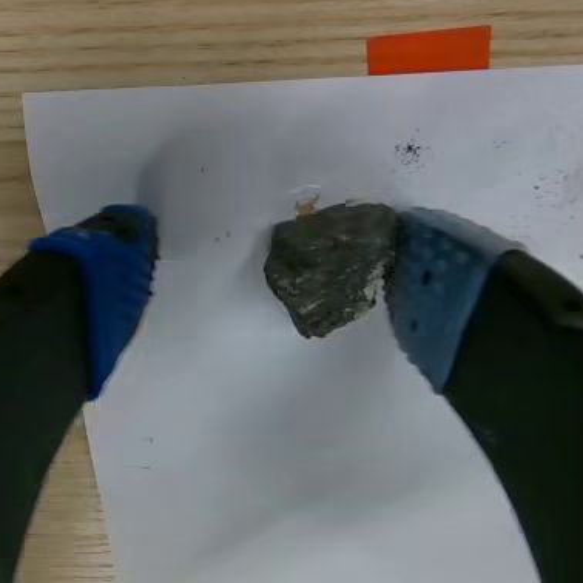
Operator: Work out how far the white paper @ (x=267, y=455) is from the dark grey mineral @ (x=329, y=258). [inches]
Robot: 2.4 in
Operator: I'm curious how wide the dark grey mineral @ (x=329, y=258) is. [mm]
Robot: 23 mm
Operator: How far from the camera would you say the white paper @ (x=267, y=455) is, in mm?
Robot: 146 mm
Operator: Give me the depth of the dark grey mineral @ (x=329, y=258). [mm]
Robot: 111 mm
